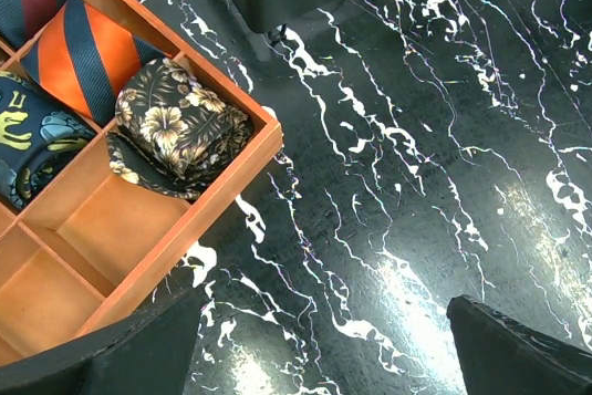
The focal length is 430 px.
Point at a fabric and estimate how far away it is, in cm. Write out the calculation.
Location: (83, 56)
Endpoints: (62, 101), (116, 25)
Apparent size = sqrt((116 - 62)^2 + (101 - 25)^2) = 93 px
Actual size: about 6.3 cm
Depth = focal length * actual size / apparent size = 430 * 6.3 / 93 = 29.1 cm
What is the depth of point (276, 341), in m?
0.342
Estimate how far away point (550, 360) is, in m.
0.087
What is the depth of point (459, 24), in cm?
38.3
